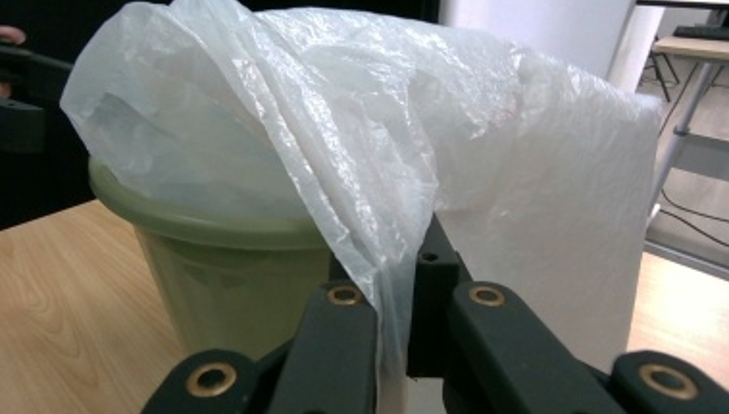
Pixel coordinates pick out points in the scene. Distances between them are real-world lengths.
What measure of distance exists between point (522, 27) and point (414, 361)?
1.820m

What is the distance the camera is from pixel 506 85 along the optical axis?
0.162 meters

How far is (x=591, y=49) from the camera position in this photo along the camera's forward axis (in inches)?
60.57

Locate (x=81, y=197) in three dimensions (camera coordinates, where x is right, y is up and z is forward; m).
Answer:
(-0.792, 0.027, 1.140)

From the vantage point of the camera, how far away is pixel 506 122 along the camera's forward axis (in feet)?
0.501

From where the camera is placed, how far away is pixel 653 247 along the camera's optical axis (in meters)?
1.588

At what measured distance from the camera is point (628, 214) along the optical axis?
173 millimetres

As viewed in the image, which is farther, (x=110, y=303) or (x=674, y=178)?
(x=674, y=178)

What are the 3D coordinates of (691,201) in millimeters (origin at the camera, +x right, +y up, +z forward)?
(1467, 26, 1909)

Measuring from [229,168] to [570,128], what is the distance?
0.131m

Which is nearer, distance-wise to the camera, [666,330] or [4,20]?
[666,330]

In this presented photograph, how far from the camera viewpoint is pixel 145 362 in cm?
33.4

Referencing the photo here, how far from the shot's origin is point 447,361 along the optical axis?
0.255ft

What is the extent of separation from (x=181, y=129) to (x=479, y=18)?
5.918ft

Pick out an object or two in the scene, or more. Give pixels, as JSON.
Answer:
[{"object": "bag", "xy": [360, 118]}, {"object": "bucket", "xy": [226, 270]}]

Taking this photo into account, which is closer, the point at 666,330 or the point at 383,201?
the point at 383,201

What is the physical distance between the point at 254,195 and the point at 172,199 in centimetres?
3.7

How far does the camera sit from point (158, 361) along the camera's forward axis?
33.6 cm
